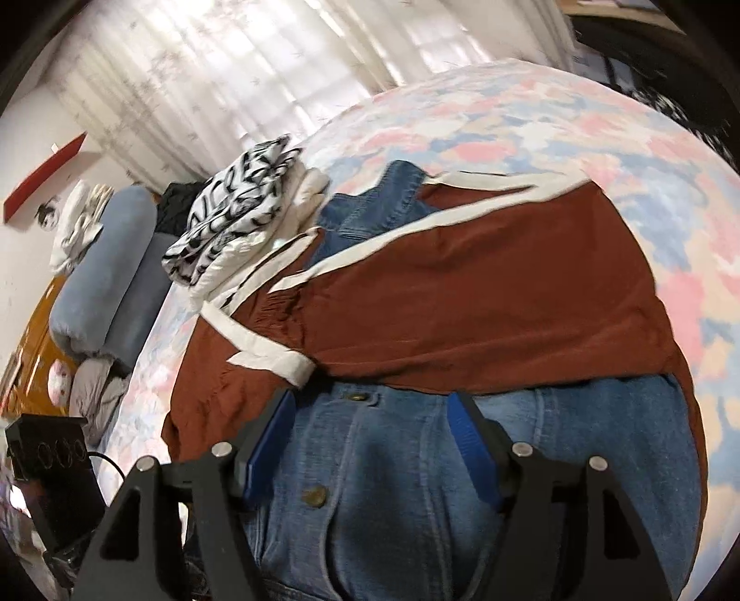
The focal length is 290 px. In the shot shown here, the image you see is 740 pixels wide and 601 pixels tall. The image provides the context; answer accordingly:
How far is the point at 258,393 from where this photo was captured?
23.7 centimetres

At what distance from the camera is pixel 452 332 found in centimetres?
22.2

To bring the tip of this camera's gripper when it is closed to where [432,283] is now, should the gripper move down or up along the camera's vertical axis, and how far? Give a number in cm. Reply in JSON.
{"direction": "up", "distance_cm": 6.9}

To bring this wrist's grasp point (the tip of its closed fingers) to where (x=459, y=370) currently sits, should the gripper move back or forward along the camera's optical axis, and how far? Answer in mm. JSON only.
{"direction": "forward", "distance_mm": 69}

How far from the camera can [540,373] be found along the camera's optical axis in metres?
0.161

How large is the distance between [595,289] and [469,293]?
0.111 meters

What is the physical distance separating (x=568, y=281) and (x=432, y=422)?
15.5 cm

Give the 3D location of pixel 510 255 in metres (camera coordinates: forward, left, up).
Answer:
(0.231, -0.127, 0.057)

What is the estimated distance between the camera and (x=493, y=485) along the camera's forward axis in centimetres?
6.4

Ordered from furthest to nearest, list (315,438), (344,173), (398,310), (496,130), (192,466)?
(344,173) > (496,130) > (398,310) > (315,438) > (192,466)

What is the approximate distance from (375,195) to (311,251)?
12.8 centimetres

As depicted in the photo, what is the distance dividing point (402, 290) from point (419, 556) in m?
0.223

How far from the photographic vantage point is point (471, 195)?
0.318 metres

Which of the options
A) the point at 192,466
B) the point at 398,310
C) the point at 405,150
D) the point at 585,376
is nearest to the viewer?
the point at 192,466

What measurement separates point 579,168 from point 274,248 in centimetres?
47.6

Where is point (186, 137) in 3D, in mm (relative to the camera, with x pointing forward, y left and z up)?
(1002, 949, 933)

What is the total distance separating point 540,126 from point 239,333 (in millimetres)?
573

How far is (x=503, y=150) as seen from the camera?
0.349m

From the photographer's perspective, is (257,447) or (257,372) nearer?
(257,447)

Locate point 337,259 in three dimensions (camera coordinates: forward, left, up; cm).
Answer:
(34.2, 4.1, 7.3)

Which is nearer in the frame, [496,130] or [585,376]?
[585,376]

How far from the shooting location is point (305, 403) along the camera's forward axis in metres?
0.236

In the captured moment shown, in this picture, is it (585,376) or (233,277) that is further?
(233,277)

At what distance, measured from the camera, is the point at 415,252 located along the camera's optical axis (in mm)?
285

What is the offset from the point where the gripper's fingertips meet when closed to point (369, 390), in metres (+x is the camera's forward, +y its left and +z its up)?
(0.113, 0.002, -0.026)

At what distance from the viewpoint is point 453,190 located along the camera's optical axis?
1.104ft

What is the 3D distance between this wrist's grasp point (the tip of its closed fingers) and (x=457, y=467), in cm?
6.9
